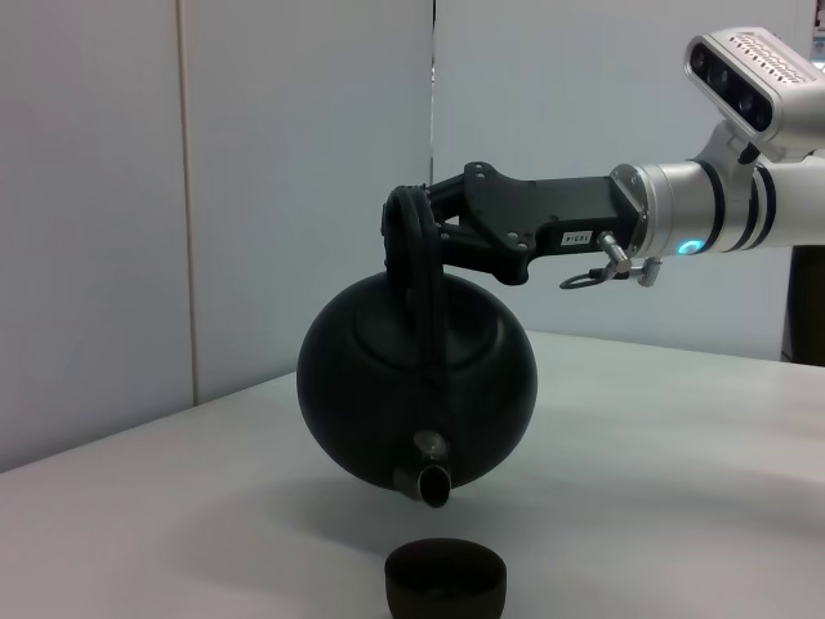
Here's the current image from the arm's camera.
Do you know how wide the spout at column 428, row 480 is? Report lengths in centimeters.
about 1.5 cm

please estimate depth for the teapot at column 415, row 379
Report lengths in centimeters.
about 36.1 cm

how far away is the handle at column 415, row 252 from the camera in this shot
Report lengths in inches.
about 14.3 in

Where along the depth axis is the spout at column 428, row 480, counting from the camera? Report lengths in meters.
about 0.341 m

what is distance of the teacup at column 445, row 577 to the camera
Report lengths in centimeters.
about 34.9 cm

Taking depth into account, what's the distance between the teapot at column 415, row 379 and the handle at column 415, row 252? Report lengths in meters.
about 0.059 m

